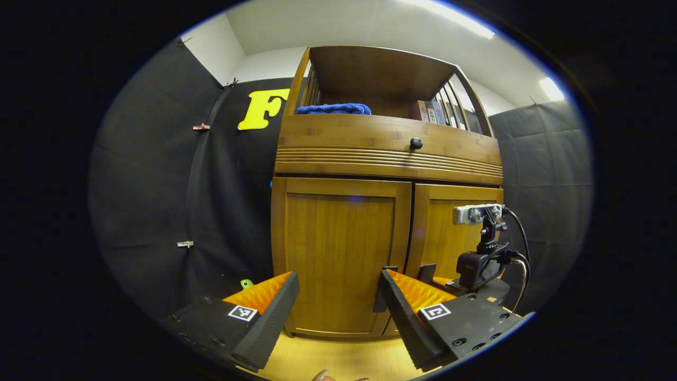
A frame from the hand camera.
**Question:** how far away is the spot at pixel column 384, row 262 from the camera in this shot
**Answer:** About 323 mm.

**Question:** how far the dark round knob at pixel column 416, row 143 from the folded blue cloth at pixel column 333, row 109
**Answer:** About 233 mm.

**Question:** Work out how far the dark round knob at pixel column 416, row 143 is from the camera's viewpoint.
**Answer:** About 302 mm.

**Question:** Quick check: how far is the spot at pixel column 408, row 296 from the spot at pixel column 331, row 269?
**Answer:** About 262 mm.

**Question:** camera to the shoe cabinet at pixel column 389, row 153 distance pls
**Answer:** About 323 mm.

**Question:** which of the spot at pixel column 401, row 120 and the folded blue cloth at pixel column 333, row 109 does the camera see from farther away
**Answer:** The folded blue cloth at pixel column 333, row 109.

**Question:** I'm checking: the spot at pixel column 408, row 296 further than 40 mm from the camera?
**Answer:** Yes.

